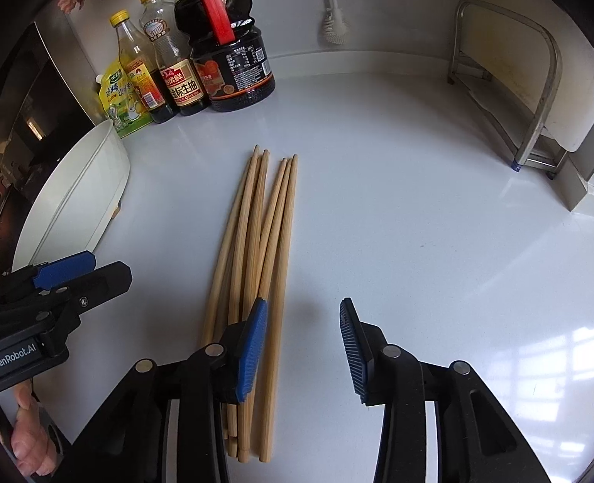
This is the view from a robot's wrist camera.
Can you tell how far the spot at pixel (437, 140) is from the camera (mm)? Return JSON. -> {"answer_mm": 201}
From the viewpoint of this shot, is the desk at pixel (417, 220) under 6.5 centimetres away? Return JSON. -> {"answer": false}
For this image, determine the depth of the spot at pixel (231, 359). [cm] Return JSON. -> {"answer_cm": 7.5}
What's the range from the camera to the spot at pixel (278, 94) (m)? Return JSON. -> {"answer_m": 0.297}
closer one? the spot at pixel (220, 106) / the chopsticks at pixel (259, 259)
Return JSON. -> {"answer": "chopsticks at pixel (259, 259)"}
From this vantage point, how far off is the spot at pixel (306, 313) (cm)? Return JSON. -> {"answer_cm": 14.3}
